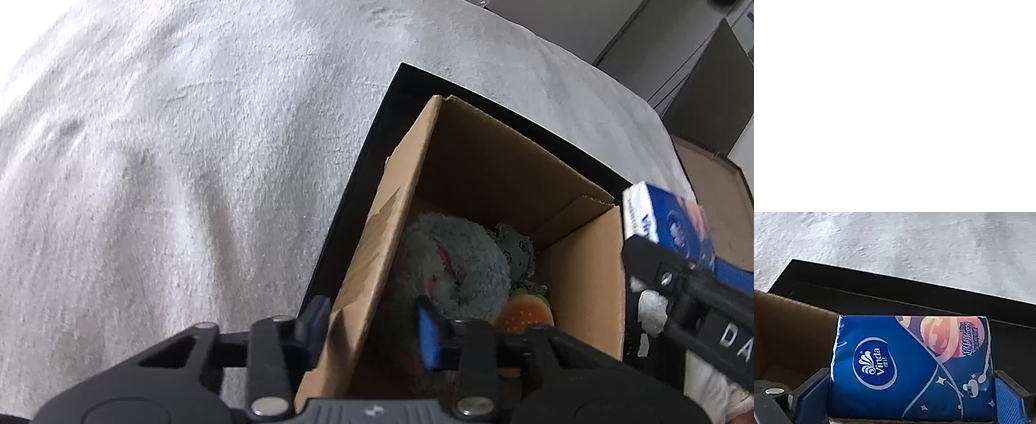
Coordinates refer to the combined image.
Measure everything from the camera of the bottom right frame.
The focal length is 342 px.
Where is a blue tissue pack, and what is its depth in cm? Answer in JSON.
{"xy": [910, 368], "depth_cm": 11.7}
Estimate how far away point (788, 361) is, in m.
0.27
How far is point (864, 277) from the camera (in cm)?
35.6
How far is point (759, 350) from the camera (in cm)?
26.3
